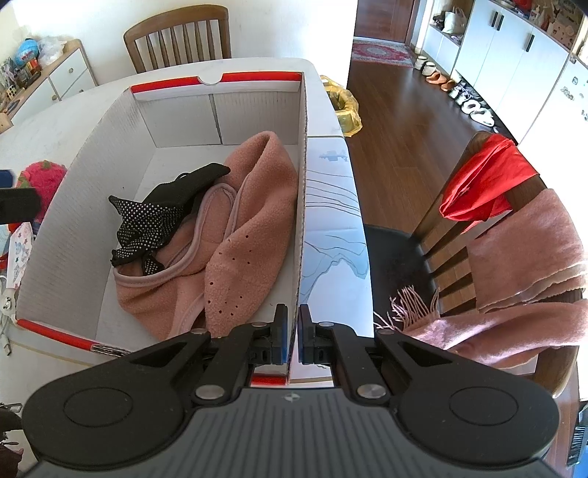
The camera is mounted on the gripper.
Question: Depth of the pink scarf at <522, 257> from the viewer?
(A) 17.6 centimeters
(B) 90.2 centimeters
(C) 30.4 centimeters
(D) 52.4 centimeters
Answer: C

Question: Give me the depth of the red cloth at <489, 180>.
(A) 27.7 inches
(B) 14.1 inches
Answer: B

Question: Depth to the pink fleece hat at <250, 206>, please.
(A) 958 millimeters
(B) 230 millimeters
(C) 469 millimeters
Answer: B

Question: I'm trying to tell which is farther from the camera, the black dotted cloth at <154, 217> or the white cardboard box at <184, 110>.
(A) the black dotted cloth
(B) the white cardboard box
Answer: B

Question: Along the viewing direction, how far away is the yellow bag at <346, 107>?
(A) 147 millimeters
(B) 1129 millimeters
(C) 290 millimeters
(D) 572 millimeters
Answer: B

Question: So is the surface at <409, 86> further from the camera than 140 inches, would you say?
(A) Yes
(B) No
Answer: B

